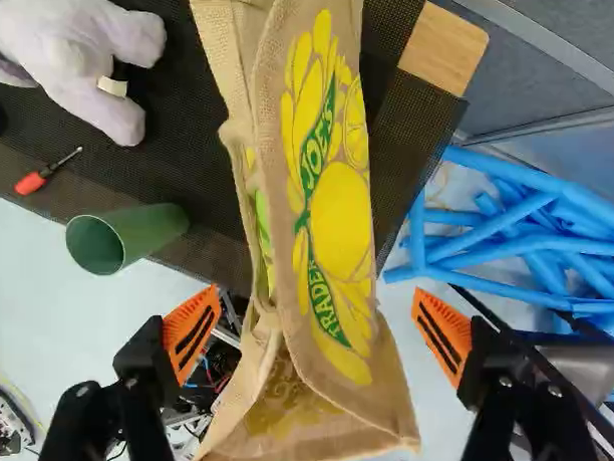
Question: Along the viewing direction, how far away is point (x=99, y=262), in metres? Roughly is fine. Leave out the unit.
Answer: 0.36

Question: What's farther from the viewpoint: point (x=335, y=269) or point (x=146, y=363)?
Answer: point (x=335, y=269)

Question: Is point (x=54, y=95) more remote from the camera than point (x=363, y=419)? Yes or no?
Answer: yes

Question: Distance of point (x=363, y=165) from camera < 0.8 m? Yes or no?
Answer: yes

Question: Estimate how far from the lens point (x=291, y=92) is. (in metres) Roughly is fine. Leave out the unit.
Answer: 0.19

